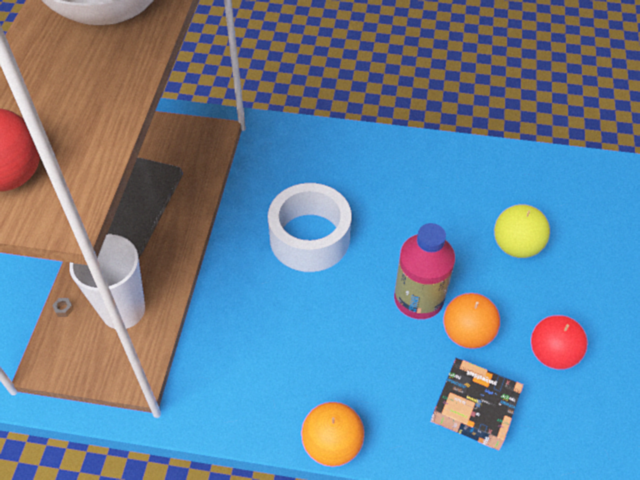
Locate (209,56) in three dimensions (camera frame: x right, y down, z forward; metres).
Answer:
(-0.352, -0.584, 2.489)

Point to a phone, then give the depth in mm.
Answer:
[144,201], 998 mm

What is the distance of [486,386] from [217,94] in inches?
68.21

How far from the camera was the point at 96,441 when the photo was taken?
0.852 metres

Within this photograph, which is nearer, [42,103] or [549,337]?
[42,103]

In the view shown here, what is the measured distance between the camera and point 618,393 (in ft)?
2.857

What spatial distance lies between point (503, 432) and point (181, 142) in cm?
56.6

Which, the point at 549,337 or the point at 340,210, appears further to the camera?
the point at 340,210

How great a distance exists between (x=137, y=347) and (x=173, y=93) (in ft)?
5.341

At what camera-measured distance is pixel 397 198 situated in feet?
3.382

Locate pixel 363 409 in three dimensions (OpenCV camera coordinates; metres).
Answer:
(0.048, 0.186, 0.860)

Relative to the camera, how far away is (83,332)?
2.946 ft

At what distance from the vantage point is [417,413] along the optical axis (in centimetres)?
85.7

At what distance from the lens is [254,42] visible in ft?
8.294

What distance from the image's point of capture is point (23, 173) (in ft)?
2.015

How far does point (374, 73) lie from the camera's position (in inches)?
96.25

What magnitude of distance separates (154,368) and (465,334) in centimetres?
34.8

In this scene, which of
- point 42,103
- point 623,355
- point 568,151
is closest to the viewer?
point 42,103

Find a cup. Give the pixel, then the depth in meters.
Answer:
(115,270), 0.893 meters
